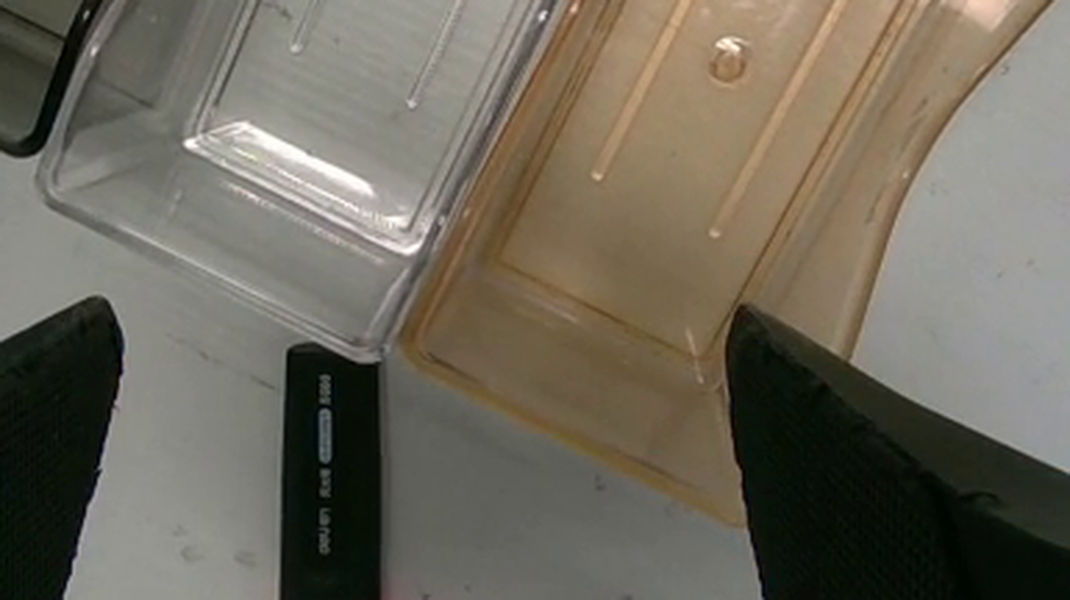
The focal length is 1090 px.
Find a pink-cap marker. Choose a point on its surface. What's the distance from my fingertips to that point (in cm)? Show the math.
Where the fingertips would meet: at (418, 326), depth ~ 14.9 cm
Pink-cap marker: at (332, 523), depth ~ 28.2 cm
Ahead = object depth - fingertip depth = 28.2 - 14.9 = 13.3 cm
Right of the fingertips ~ -2.8 cm
Down from the fingertips ~ 6.6 cm
Straight-line distance = sqrt(ahead**2 + right**2 + down**2) = sqrt(13.3**2 + (-2.8)**2 + 6.6**2) = 15.1 cm
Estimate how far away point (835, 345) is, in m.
0.215
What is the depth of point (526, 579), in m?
0.293
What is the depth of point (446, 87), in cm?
27.1
